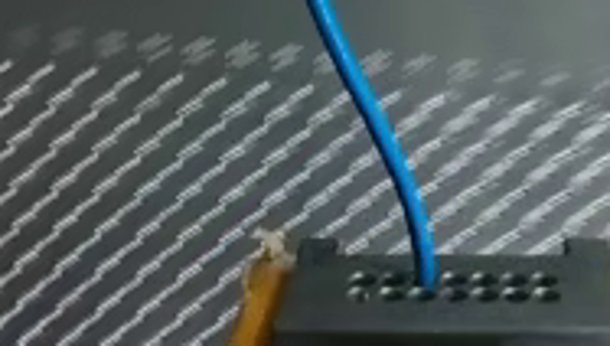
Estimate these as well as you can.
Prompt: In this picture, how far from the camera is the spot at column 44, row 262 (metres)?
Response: Close to 0.497 m.

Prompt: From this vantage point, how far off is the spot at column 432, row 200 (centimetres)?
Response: Maybe 44.7 cm.

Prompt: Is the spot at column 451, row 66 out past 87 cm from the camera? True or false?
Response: False

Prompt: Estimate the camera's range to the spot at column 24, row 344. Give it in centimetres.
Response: Depth: 51.3 cm.

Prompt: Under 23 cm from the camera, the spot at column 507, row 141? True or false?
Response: False

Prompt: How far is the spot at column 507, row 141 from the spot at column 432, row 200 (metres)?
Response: It's about 0.045 m.

